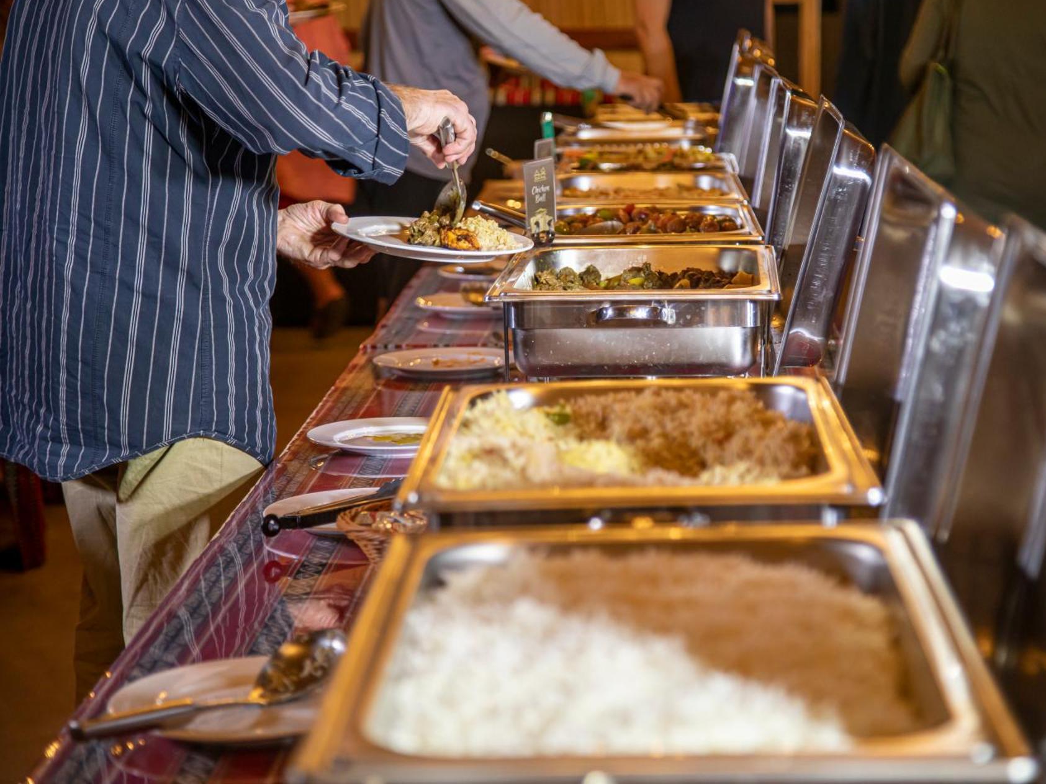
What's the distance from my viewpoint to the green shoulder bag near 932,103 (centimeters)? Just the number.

409

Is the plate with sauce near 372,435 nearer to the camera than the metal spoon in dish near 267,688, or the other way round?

metal spoon in dish

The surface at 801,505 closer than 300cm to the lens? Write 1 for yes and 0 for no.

1

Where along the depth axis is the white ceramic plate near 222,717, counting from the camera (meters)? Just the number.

1.42

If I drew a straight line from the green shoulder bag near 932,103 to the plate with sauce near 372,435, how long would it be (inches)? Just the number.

88

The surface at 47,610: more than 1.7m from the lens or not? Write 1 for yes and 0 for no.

1

